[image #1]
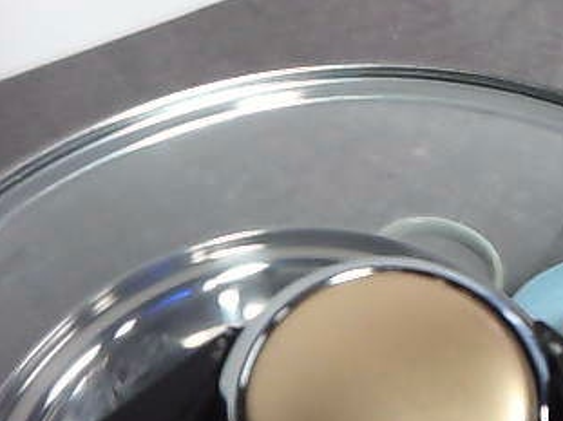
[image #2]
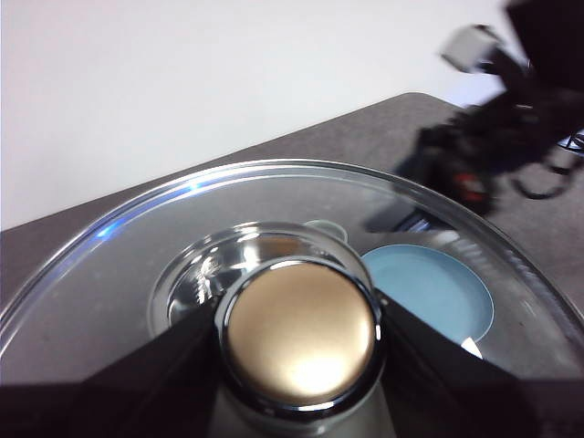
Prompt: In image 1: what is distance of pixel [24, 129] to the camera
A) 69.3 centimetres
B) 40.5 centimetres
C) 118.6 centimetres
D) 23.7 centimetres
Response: A

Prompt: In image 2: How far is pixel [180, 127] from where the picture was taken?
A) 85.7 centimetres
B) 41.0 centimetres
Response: A

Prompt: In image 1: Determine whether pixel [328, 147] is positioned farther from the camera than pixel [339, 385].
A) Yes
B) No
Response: A

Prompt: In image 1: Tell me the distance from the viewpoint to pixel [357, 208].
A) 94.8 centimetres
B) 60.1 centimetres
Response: B

